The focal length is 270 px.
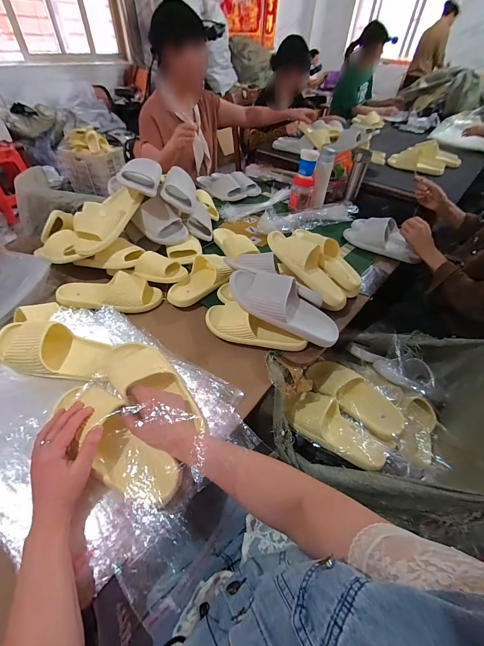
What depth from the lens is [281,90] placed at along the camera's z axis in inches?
66.56

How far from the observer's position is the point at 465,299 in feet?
2.587

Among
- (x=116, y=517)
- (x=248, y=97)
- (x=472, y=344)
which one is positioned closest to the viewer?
(x=116, y=517)

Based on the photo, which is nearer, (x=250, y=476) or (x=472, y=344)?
(x=250, y=476)

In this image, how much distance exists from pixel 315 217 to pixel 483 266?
570mm

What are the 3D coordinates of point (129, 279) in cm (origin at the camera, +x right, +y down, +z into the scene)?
(-29.1, -11.2, 70.6)

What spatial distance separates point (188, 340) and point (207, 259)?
254 mm

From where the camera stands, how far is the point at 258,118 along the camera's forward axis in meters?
1.399

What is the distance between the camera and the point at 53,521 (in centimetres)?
34.6

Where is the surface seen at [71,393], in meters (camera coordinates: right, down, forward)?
(-0.312, 0.129, 0.502)

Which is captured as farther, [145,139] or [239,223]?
[145,139]

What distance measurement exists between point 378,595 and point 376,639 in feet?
0.077

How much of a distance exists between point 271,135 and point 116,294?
1.590 meters

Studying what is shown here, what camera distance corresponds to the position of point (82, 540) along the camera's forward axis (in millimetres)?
376

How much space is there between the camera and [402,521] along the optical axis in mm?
542

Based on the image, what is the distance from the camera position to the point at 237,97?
1.818 m

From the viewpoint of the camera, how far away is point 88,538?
37.6 centimetres

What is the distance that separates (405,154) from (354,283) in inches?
43.45

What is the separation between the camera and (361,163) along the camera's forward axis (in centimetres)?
116.2

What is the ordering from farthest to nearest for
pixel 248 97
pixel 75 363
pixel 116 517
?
pixel 248 97 → pixel 75 363 → pixel 116 517

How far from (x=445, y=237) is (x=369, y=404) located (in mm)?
850

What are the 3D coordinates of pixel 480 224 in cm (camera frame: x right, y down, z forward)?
(87.1, -36.0, 100.0)

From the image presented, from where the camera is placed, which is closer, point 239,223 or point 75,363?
point 75,363
